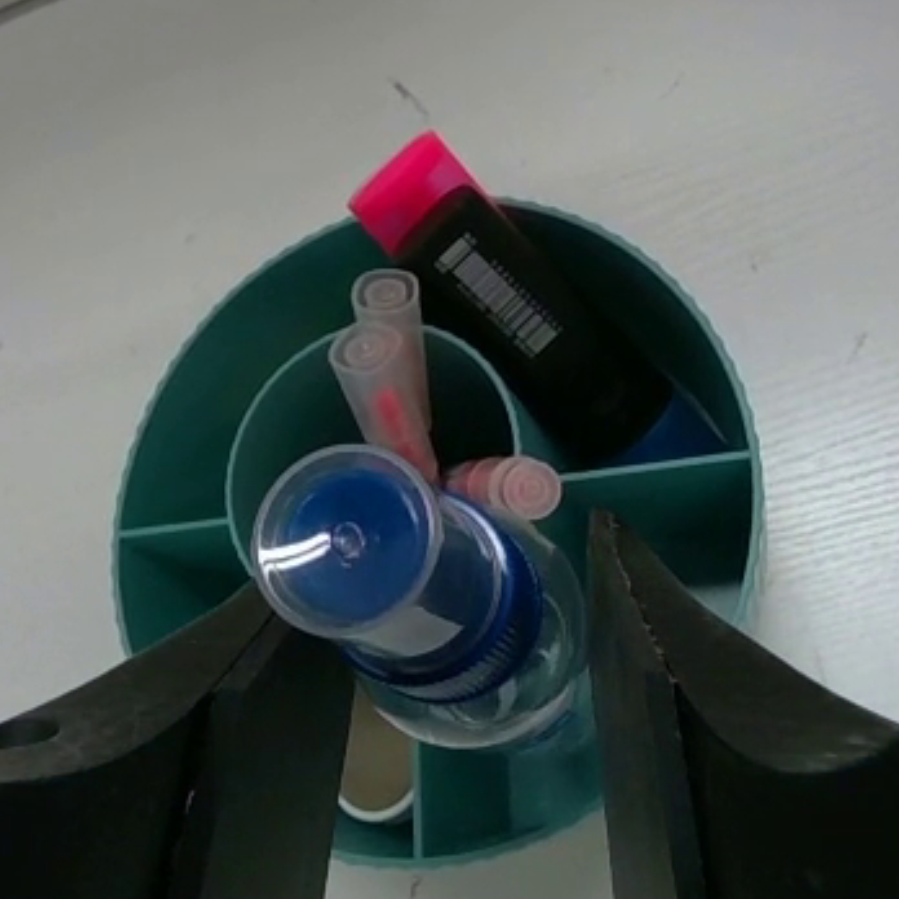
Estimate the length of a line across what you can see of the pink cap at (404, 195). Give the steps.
Real size ≈ 2.5 cm
Opposite edges: (364, 228), (453, 157)
Size in the image = √((453 - 364)² + (228 - 157)²) = 114 px
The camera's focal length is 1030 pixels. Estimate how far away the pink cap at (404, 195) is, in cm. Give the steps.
Depth = focal length × real size / size in the image = 1030 × 2.5 / 114 = 22.6 cm
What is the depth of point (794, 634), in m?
0.281
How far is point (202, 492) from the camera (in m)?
0.260
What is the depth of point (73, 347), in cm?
38.2
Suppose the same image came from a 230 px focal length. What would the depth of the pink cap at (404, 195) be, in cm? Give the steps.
Depth = focal length × real size / size in the image = 230 × 2.5 / 114 = 5.0 cm
